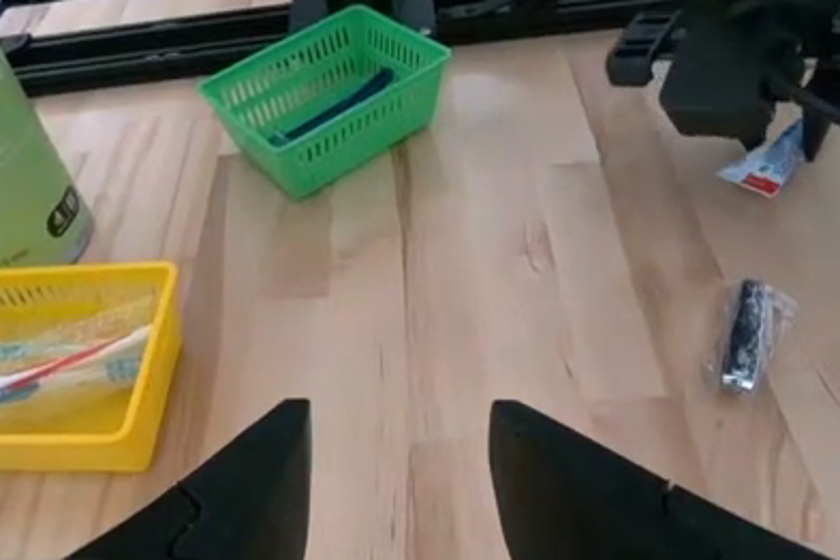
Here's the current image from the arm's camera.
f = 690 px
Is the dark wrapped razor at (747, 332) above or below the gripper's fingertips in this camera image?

above

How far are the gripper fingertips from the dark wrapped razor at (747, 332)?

12.6 inches

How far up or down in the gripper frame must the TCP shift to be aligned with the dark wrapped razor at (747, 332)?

2.9 inches down

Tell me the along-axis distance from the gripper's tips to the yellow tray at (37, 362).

9.8 inches

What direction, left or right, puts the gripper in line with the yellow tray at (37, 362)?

left

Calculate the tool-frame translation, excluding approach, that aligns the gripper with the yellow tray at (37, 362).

7.0 inches left, then 3.8 inches down

